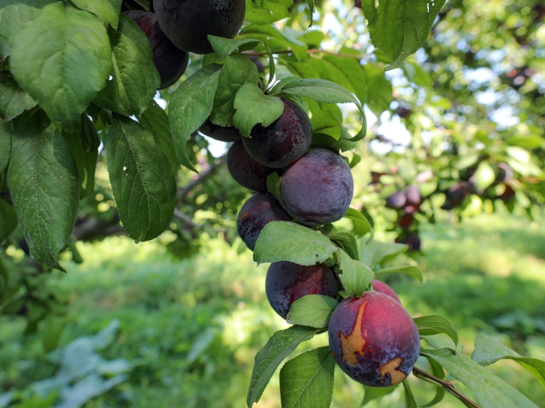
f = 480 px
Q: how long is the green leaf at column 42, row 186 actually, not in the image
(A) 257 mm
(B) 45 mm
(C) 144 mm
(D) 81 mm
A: (D)
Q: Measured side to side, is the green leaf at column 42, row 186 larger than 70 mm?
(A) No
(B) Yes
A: (A)
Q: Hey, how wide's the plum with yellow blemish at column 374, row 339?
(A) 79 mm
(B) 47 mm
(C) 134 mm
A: (B)
